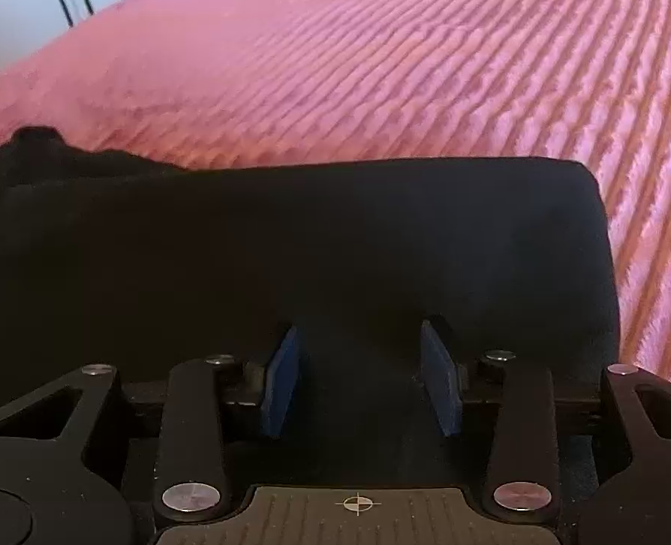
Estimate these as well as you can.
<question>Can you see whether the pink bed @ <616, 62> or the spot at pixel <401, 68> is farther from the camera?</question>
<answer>the spot at pixel <401, 68></answer>
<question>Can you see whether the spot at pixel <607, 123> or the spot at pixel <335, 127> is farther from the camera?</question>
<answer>the spot at pixel <335, 127></answer>
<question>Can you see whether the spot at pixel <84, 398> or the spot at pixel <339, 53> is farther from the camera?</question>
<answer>the spot at pixel <339, 53></answer>
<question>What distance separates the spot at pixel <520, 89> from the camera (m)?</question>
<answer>around 0.29 meters</answer>
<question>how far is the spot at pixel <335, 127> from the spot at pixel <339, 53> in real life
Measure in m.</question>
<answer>around 0.10 meters</answer>
